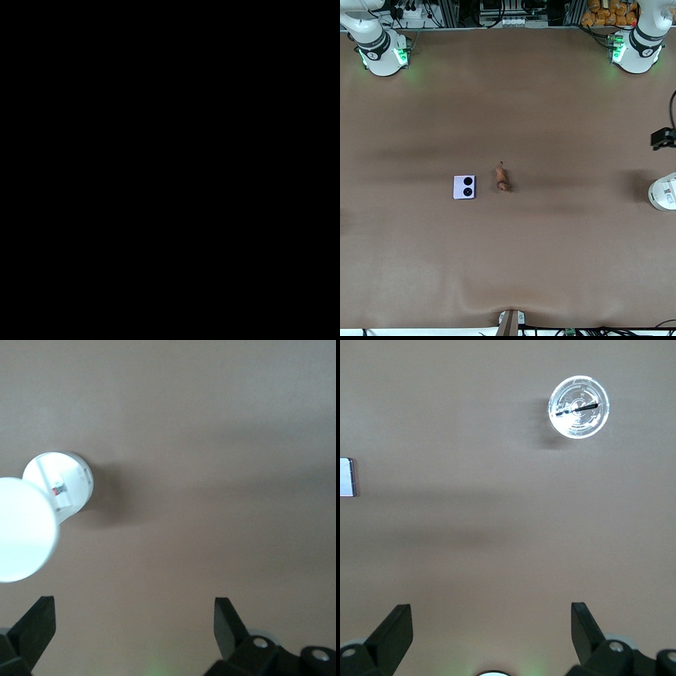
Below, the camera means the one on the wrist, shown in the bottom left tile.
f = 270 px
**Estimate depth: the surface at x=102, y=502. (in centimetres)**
It's 51cm away.

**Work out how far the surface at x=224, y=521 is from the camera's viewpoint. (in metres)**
Around 0.53m.

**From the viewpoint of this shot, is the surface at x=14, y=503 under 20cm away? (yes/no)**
No

